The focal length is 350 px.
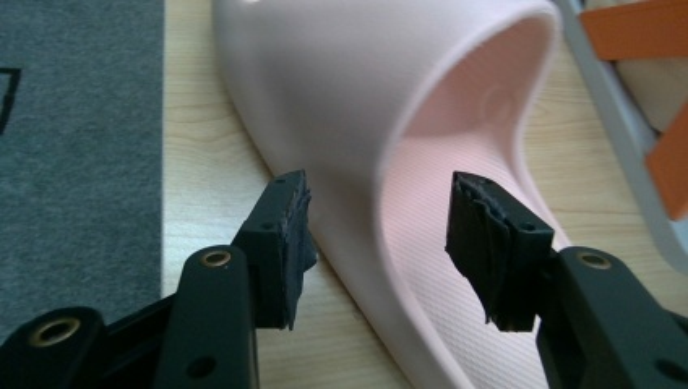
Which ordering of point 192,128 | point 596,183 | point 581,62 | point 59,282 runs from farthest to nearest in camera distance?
point 59,282 > point 581,62 > point 596,183 > point 192,128

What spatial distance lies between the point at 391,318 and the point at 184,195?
94 millimetres

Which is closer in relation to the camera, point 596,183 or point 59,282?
point 596,183

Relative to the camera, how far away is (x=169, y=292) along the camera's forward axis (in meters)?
0.125

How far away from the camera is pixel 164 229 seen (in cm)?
13.2

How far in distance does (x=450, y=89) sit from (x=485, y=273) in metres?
0.100

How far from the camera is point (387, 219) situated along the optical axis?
158mm

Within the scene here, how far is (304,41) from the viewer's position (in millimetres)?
116

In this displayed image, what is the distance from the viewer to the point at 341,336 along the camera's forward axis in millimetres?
135

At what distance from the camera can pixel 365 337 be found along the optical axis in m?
0.138

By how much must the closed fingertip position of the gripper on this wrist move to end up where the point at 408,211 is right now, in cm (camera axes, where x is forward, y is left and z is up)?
(5.0, -2.0, -0.2)

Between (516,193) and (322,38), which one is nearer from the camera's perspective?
(322,38)

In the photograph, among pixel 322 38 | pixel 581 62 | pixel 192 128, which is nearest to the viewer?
pixel 322 38

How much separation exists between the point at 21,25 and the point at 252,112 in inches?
43.12

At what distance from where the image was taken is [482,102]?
0.521 feet

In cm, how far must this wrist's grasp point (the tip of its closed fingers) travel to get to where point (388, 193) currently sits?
5.2

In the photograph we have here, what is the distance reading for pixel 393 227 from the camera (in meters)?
0.157

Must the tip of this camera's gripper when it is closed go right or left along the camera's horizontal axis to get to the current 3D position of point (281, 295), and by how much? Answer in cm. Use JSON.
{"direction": "left", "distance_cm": 2.4}

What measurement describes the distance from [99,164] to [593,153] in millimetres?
911

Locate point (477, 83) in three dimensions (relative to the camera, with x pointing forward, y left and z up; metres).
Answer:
(0.152, -0.059, 0.048)

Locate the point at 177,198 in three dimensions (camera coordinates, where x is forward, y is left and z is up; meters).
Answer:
(0.136, 0.064, -0.002)

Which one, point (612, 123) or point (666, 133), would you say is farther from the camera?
point (612, 123)

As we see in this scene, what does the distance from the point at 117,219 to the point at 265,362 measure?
788mm

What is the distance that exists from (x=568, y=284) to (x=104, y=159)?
37.07 inches

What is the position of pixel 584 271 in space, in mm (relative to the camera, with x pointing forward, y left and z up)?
(66, -46, -15)

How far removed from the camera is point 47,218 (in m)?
0.730

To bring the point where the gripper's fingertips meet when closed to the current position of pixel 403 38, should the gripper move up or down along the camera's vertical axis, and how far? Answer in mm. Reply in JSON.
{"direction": "up", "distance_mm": 51}
